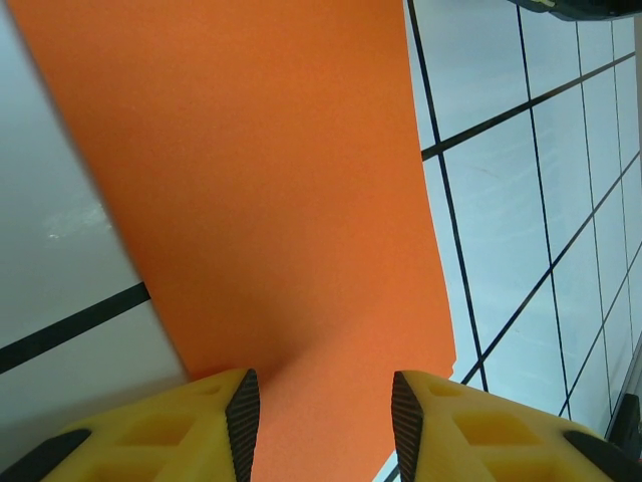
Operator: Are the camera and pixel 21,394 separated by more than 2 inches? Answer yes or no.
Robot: yes
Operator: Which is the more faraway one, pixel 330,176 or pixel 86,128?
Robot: pixel 330,176
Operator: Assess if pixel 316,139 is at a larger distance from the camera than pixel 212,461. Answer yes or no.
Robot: yes
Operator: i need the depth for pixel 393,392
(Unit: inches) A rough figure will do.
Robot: 4
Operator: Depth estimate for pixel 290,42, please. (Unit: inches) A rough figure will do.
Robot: 4
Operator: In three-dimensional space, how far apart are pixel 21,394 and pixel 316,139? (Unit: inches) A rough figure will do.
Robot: 3
